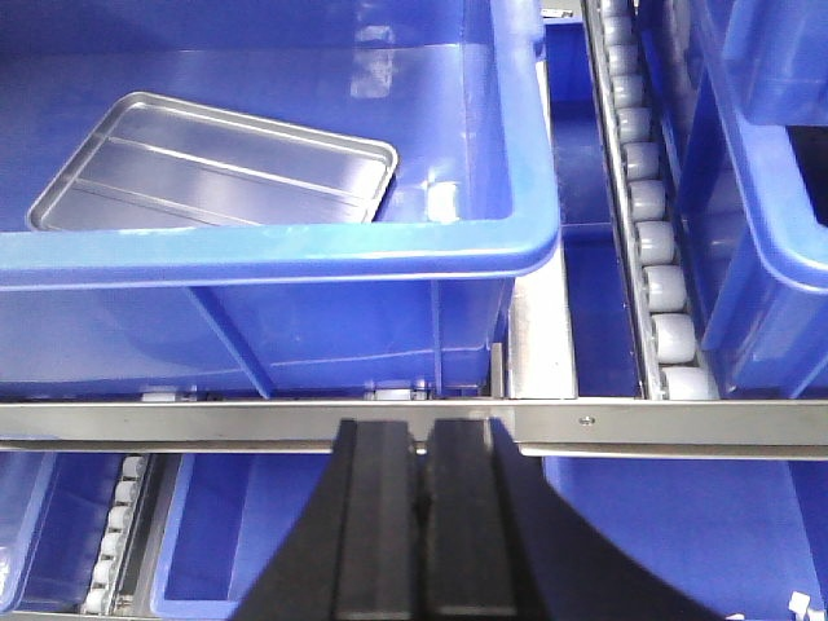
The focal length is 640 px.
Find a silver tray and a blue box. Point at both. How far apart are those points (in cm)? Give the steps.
Silver tray: at (215, 175), depth ≈ 49.3 cm
Blue box: at (324, 247), depth ≈ 24.0 cm
Difference in the image plane ≈ 13.8 cm
Depth difference = 49.3 - 24.0 = 25.3 cm
Total distance = √(difference in the image plane² + depth difference²) = √(13.8² + 25.3²) = 28.8 cm
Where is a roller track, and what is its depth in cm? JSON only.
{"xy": [647, 233], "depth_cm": 45.0}
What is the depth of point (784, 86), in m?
0.253
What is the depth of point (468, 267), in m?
0.242
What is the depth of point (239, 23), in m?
0.537
